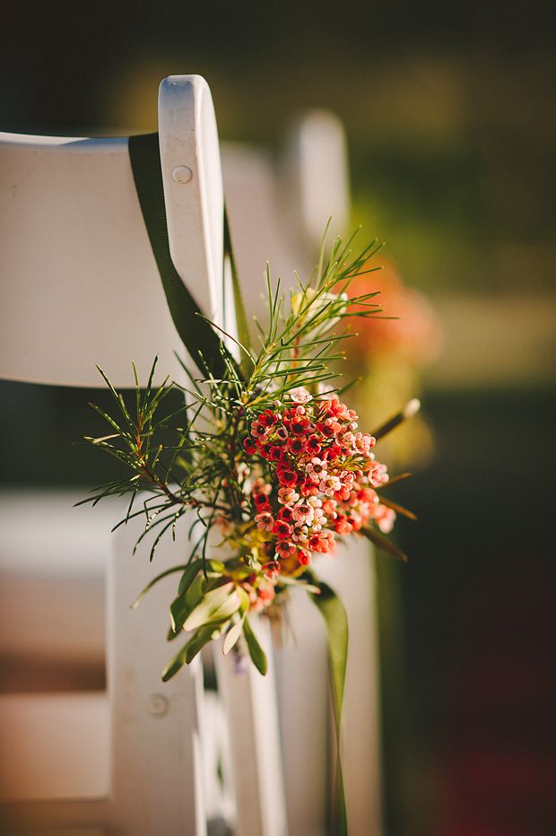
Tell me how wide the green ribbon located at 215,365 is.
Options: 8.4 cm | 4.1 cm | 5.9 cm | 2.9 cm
2.9 cm
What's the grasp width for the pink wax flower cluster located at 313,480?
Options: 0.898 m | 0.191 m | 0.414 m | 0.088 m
0.088 m
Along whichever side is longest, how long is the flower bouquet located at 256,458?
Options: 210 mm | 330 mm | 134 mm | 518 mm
330 mm
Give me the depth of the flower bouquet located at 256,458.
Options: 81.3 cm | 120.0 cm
81.3 cm
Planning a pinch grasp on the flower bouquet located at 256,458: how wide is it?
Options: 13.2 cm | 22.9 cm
22.9 cm
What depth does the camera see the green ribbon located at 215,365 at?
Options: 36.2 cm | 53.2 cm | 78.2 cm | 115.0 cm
78.2 cm
